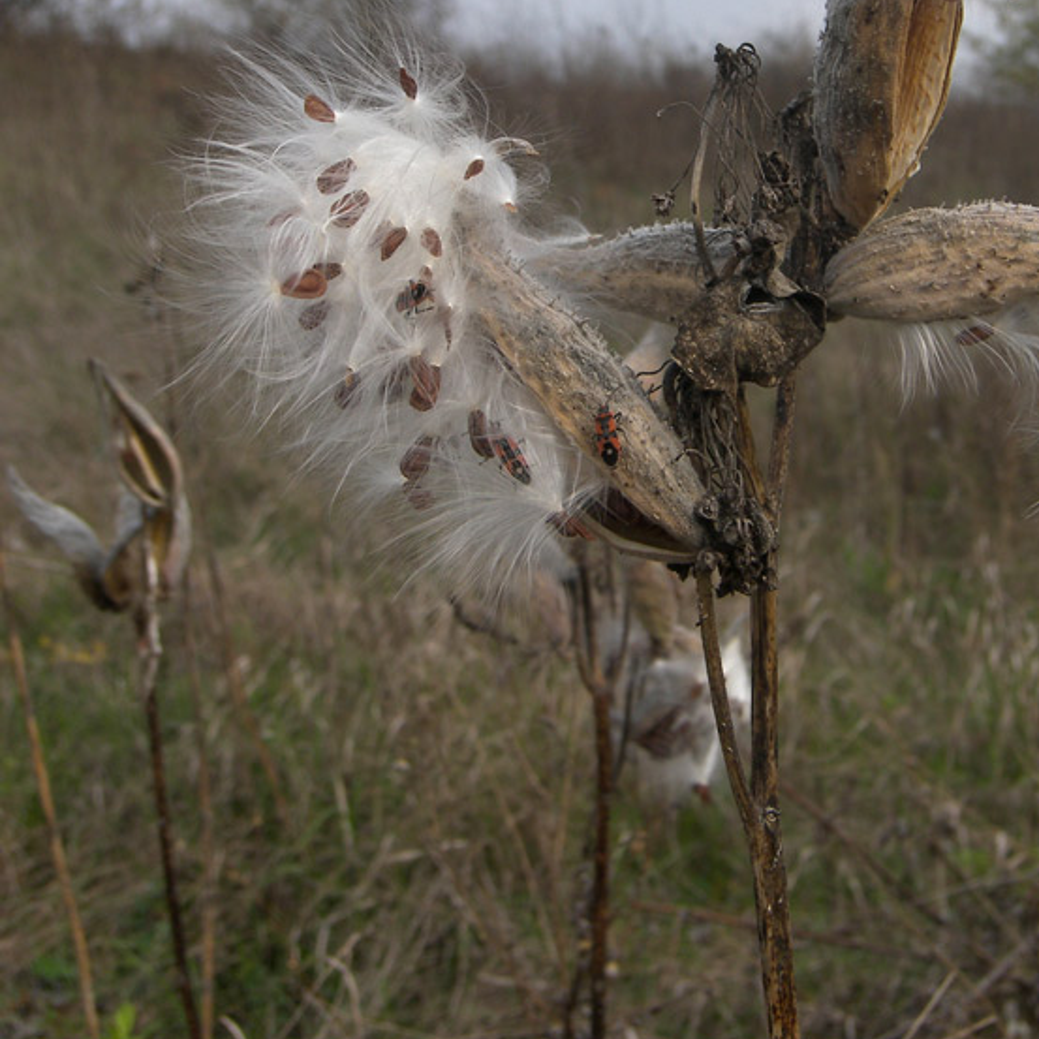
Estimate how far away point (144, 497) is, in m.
0.558
